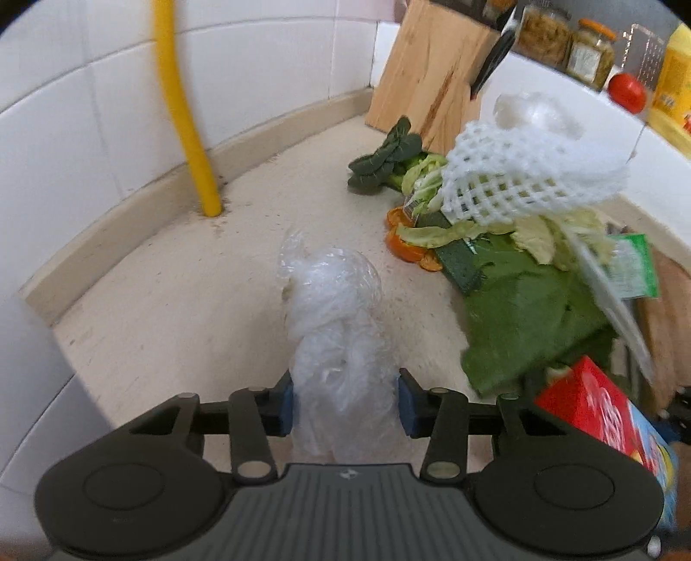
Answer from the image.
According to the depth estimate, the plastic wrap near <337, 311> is 15.0 cm from the camera.
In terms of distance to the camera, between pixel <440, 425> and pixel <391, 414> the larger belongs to pixel <391, 414>.
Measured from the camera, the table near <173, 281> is 22.2 cm away.
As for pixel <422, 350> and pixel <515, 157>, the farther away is pixel <422, 350>.
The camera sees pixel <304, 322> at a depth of 14.9 cm.
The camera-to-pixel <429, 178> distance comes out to 21.1 cm.
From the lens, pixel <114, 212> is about 21.0 cm away.
